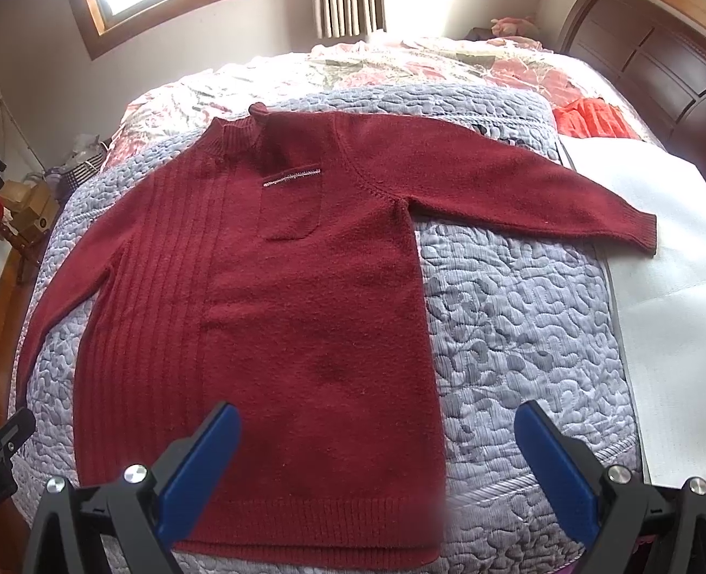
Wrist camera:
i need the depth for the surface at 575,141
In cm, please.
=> 42.5
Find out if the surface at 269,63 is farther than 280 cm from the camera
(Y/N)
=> N
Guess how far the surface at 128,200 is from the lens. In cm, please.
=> 48.0
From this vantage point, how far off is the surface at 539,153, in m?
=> 0.415
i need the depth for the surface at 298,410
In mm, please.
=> 315
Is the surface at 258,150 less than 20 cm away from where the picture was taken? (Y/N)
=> N
